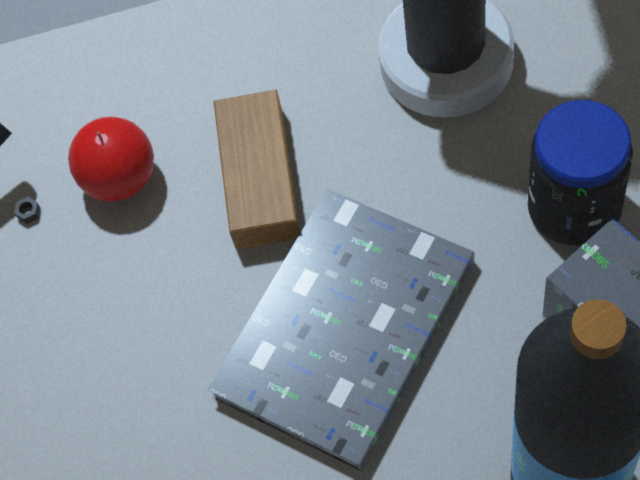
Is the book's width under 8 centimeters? no
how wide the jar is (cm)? 7.6
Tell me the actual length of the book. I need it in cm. 20.4
